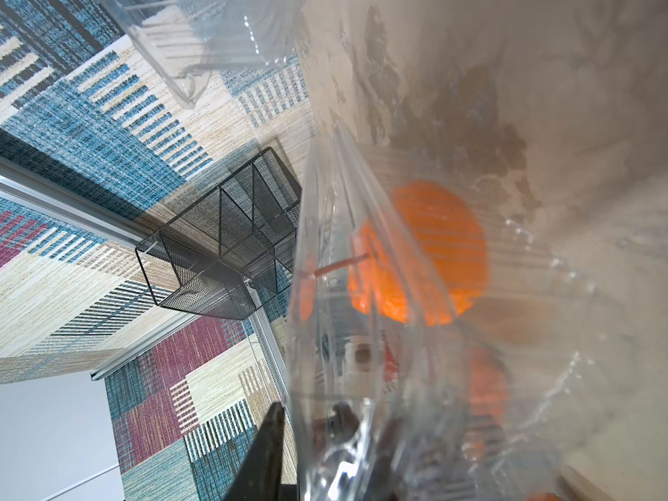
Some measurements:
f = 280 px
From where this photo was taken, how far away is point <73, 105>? 30.2 cm or so.
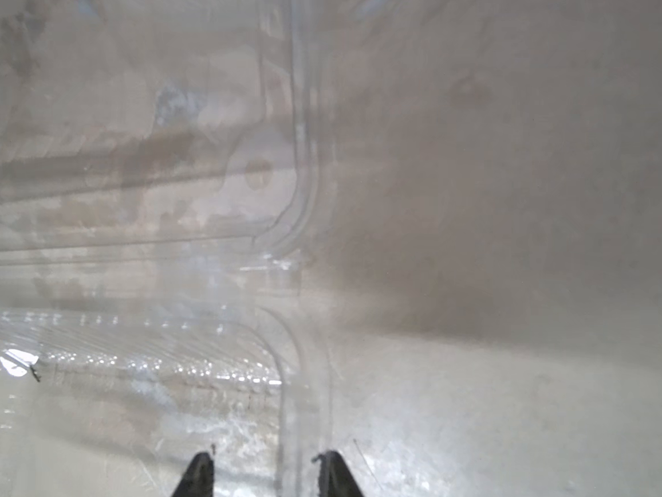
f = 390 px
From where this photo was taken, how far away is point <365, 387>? 12.7 cm or so.
